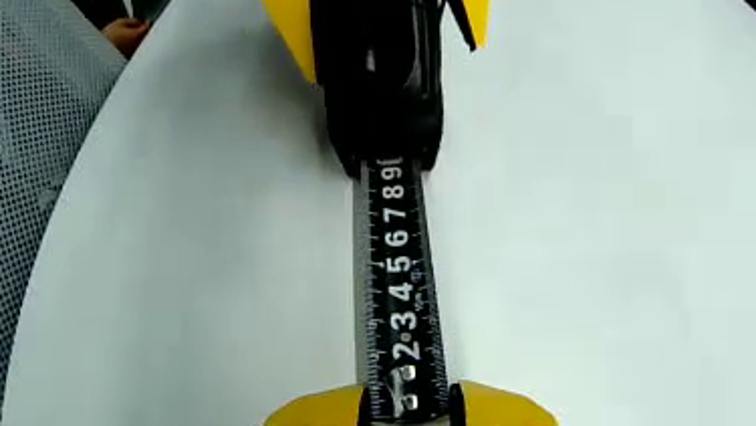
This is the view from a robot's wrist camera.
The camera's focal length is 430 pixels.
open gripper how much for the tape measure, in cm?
2.3 centimeters
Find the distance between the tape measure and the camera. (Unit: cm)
14.7 centimeters
